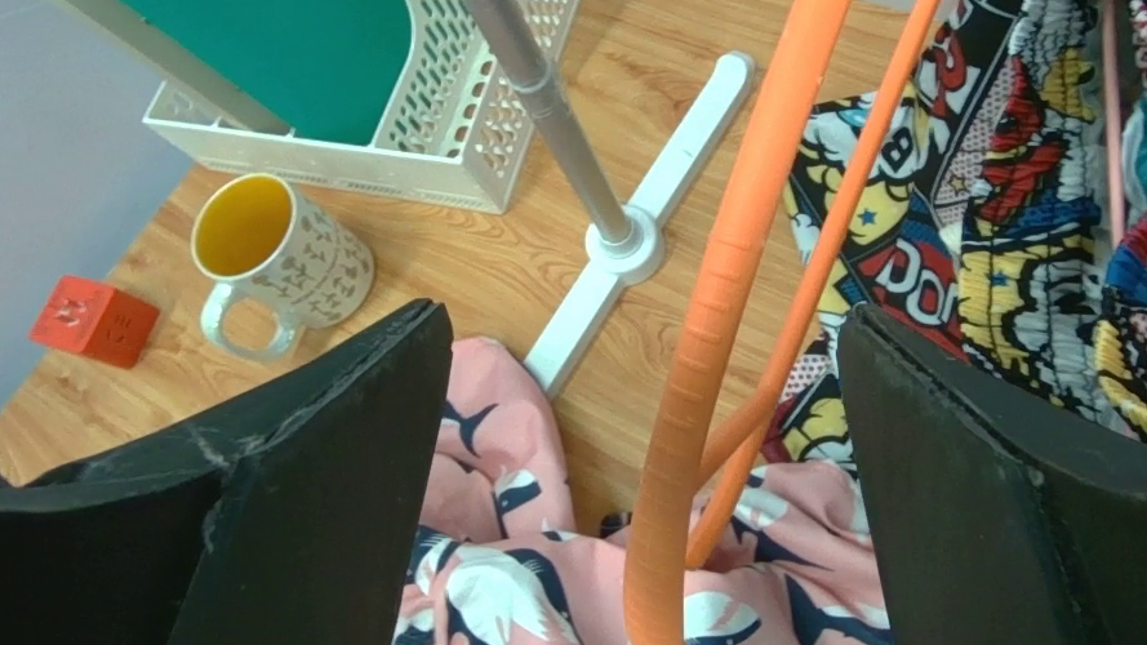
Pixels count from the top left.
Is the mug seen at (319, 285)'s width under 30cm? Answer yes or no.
Yes
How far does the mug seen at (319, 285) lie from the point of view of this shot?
25.4in
